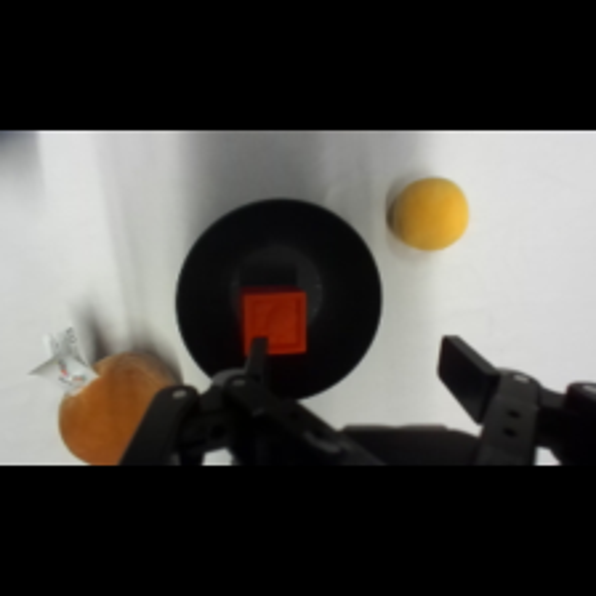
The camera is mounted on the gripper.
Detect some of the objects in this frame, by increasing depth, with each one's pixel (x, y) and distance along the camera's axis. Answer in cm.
red square block: [278, 315], 27.0 cm
yellow ball: [432, 214], 27.9 cm
black bowl: [307, 246], 30.4 cm

